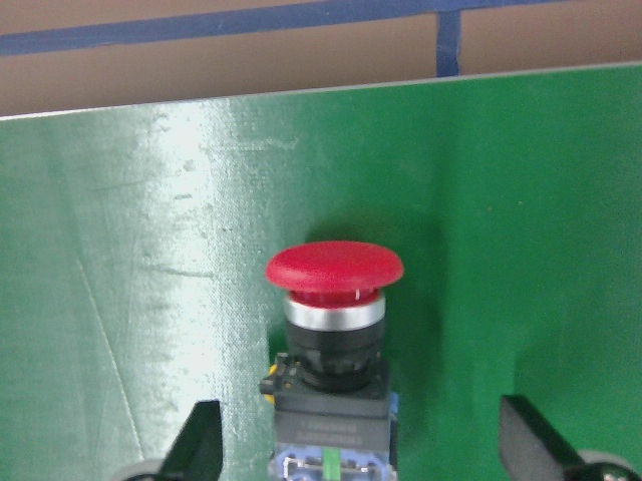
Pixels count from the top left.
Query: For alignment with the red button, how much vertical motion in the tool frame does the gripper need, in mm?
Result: 52 millimetres up.
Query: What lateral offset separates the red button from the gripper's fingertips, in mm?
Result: 9 millimetres to the left.
